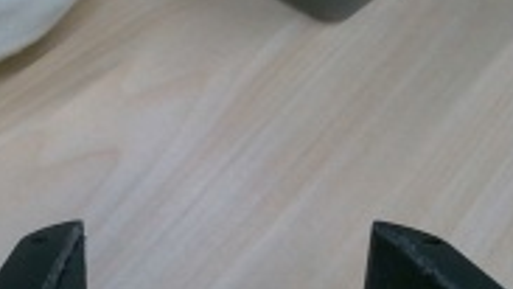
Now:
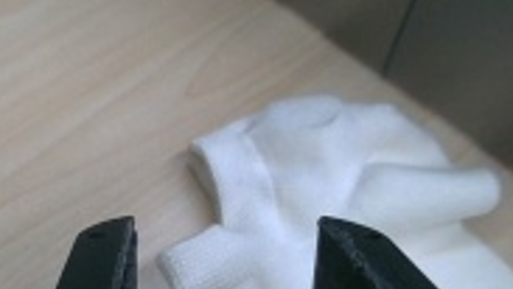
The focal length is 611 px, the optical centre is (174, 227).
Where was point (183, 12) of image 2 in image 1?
out of view
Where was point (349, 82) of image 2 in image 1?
out of view
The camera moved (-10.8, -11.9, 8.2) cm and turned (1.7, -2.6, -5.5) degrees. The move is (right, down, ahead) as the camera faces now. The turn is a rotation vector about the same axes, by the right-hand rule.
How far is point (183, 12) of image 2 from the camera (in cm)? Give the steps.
In image 1: out of view, so can't triangulate
Depth by eye ≈ 20.0 cm
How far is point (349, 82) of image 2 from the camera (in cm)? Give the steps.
In image 1: out of view, so can't triangulate
Depth by eye ≈ 18.7 cm
